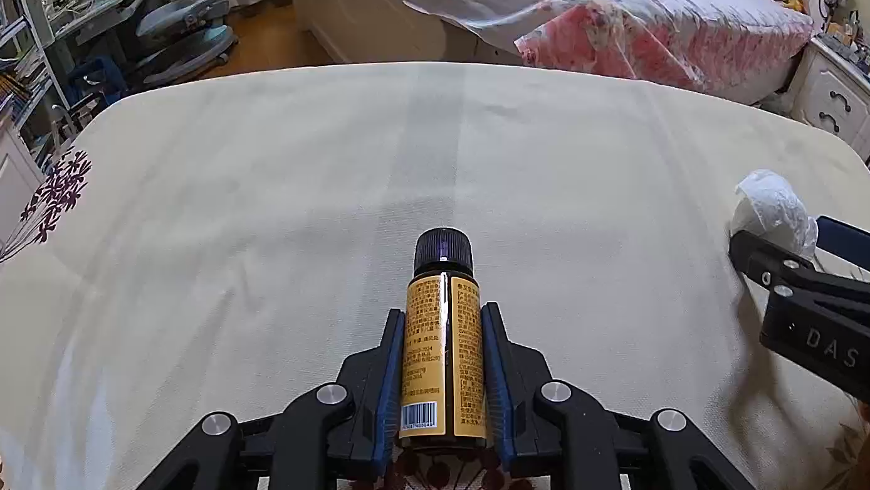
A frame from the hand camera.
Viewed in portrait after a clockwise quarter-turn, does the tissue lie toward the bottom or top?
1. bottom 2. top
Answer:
1
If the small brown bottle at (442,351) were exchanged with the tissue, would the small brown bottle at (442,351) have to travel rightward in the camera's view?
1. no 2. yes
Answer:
2
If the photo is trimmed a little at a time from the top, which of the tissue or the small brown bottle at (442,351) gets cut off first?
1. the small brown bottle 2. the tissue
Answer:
2
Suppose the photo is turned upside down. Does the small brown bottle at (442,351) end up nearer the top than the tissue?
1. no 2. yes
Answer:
2
